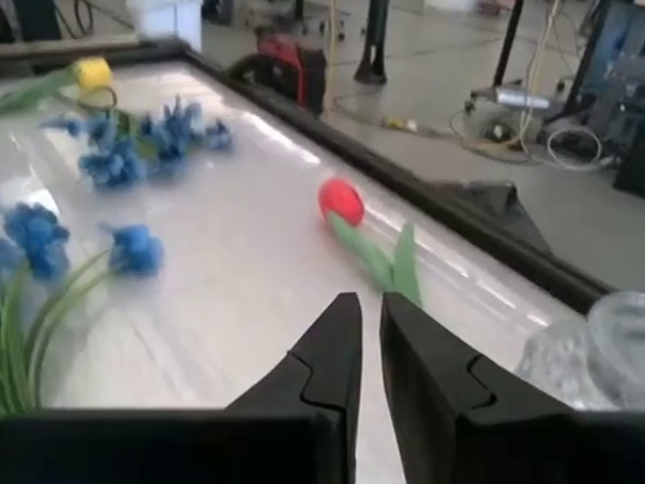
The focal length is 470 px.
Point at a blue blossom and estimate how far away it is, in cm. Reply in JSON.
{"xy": [35, 231], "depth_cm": 26.7}
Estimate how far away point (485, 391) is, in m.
0.063
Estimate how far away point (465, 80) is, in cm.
372.3
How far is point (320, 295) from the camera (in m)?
0.313
